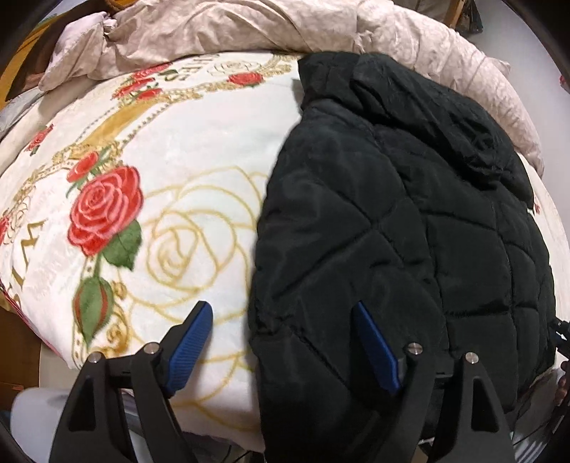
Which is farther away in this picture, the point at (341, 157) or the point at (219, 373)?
the point at (341, 157)

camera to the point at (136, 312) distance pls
11.1 cm

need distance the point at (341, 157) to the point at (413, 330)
11.6 cm

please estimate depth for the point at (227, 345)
11.4 cm

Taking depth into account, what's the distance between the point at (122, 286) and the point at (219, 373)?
8.6 cm

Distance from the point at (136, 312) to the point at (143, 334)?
1.5 cm

